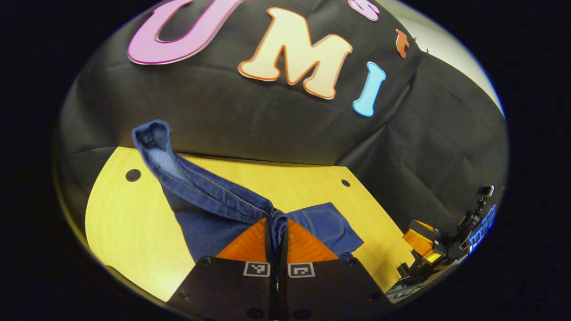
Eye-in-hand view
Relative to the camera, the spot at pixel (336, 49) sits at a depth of 348 mm.
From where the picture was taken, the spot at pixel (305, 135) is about 578 mm away.
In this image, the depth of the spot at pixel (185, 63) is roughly 240 mm.
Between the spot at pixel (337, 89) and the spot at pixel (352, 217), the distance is 535 mm.
